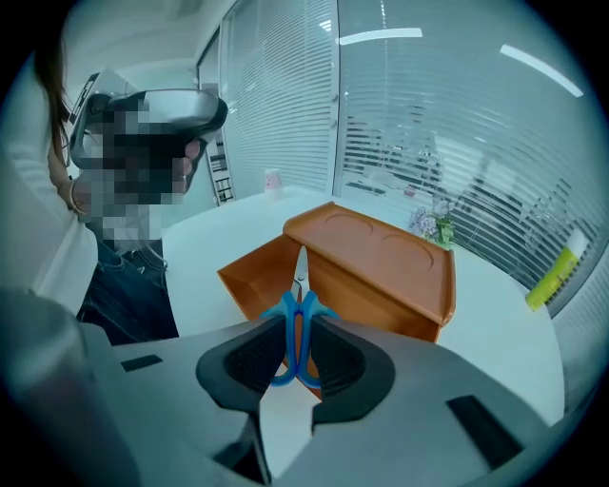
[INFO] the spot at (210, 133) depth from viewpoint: 0.091 metres.
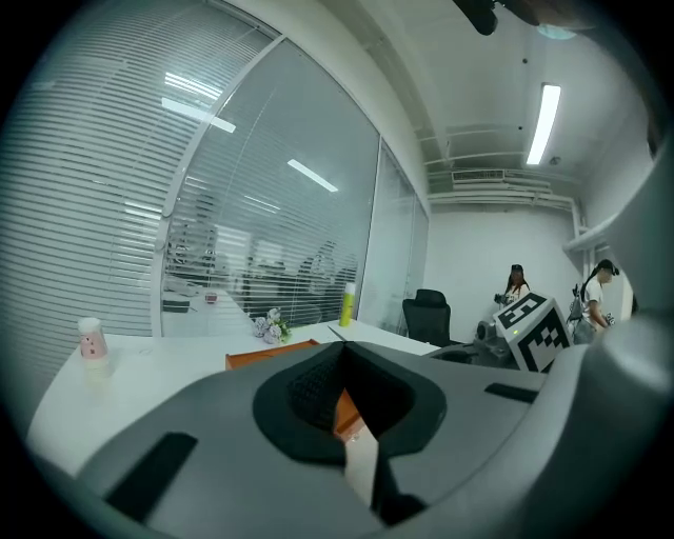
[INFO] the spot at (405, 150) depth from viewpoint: 1.601 metres.
